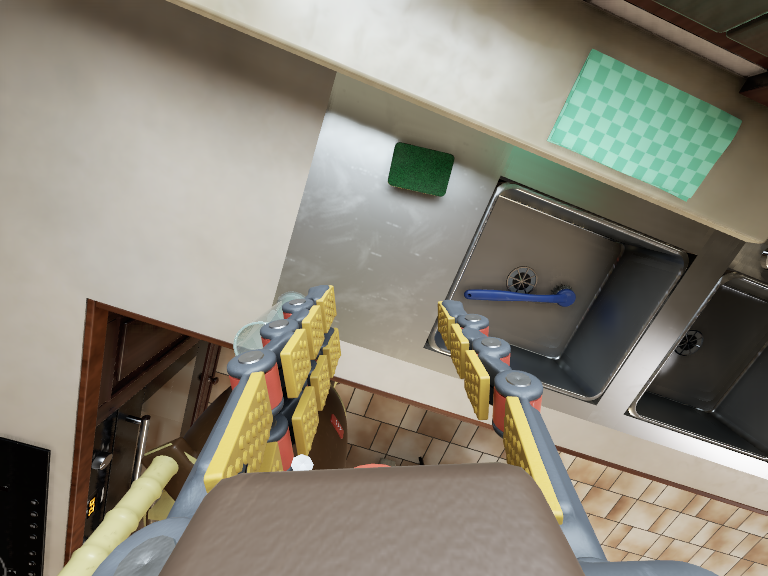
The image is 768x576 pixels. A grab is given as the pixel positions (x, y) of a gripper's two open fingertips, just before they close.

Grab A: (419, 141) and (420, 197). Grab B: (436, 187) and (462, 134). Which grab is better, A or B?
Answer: A

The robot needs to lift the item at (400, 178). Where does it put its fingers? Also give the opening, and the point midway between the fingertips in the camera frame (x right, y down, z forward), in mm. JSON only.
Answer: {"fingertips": [[413, 197], [425, 142]], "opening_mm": 85, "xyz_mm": [58, -191, 522]}

